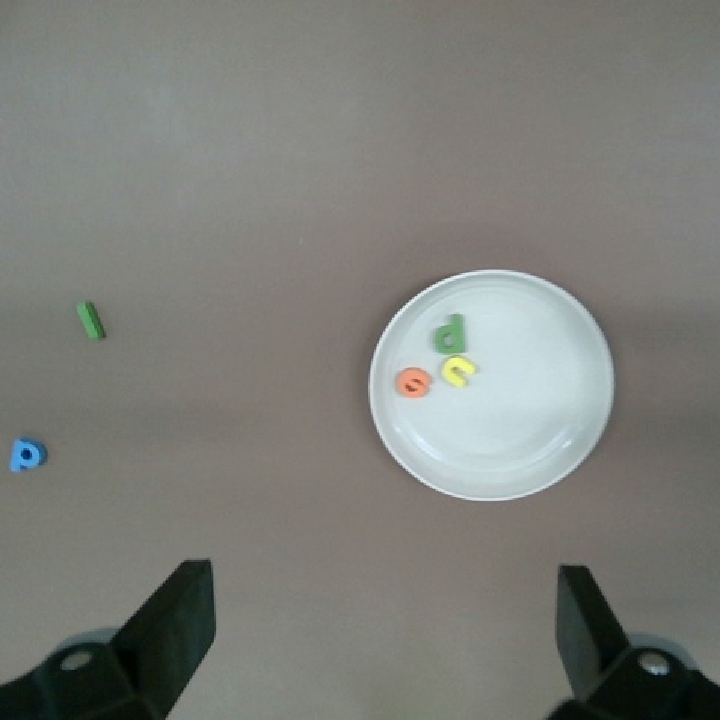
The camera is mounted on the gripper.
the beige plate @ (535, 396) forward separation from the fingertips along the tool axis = 13.2 inches
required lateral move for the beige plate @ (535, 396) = right
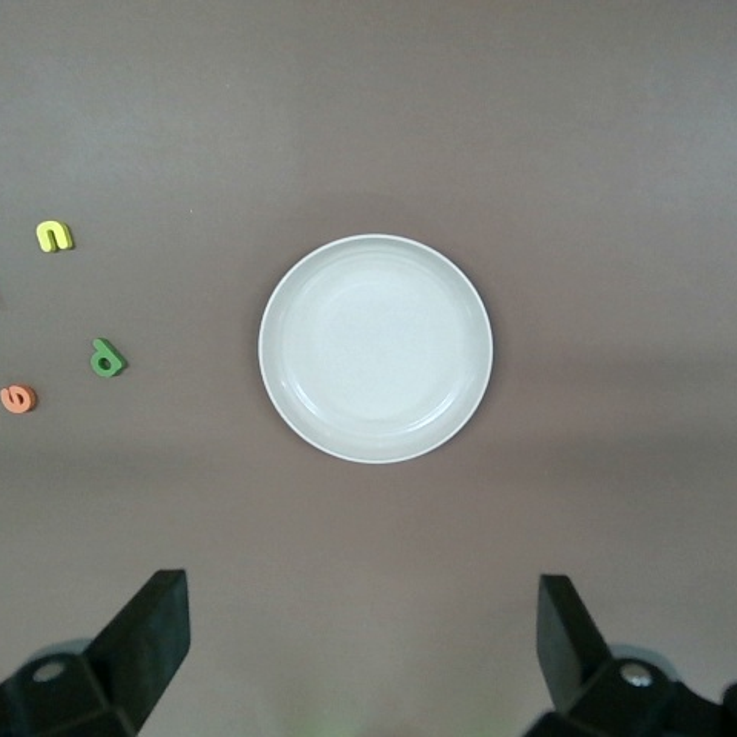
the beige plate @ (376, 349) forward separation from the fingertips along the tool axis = 14.5 inches
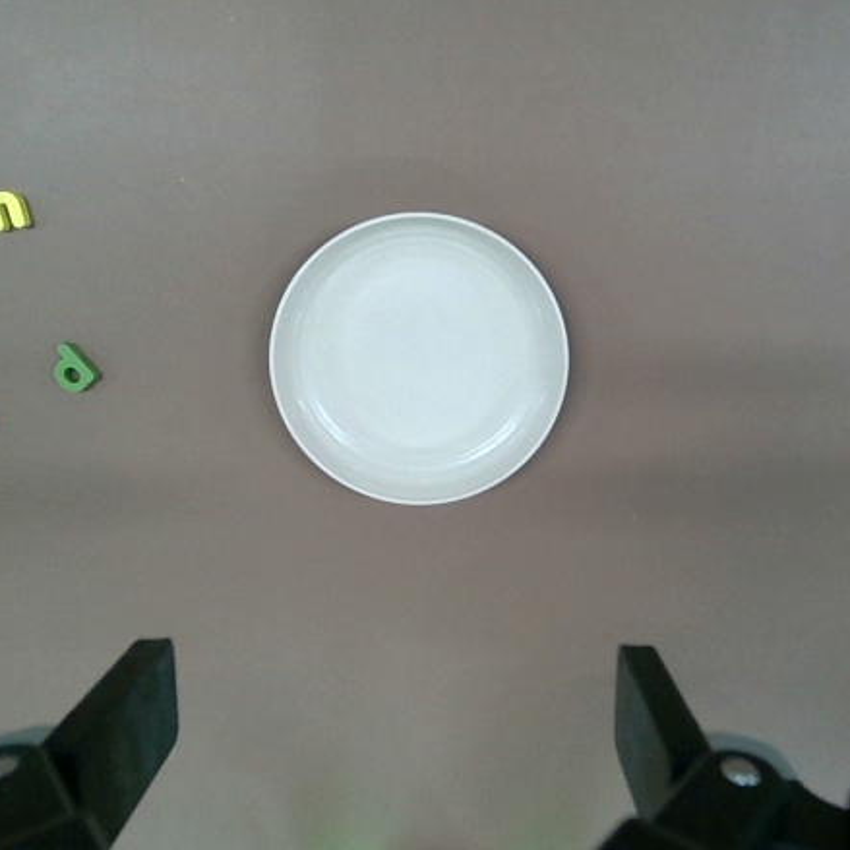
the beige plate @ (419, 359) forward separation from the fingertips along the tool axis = 14.2 inches
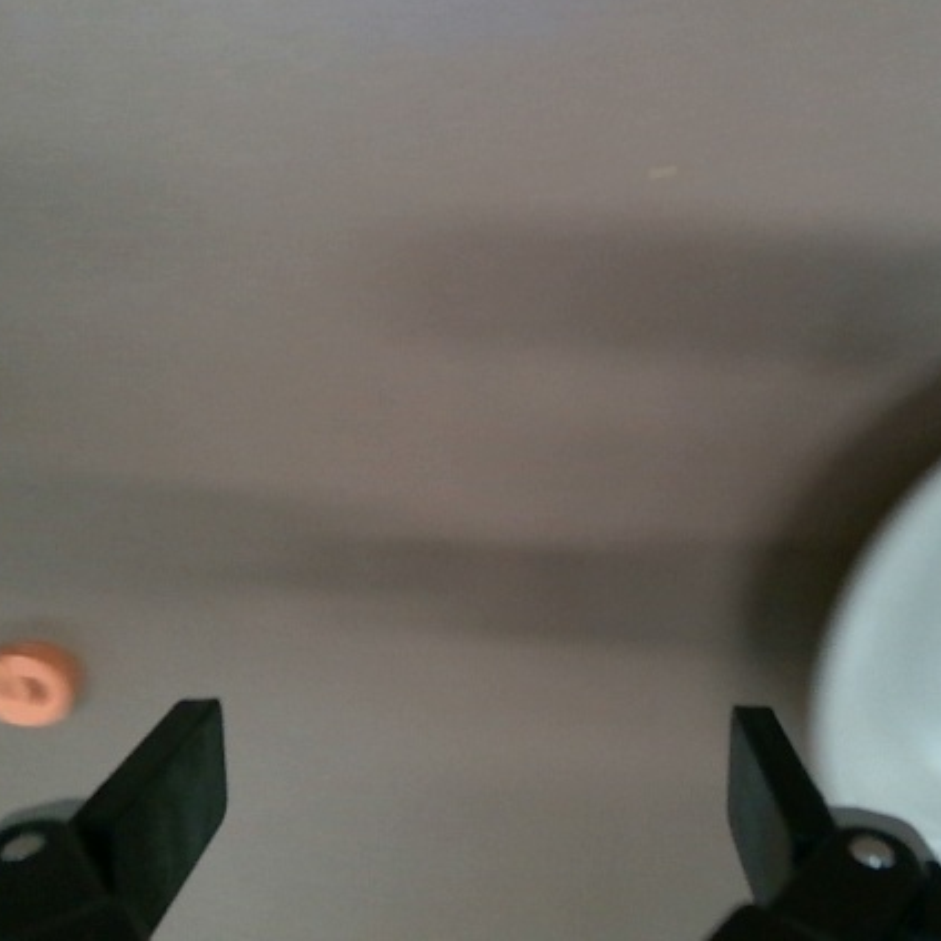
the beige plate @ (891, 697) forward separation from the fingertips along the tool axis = 3.3 inches
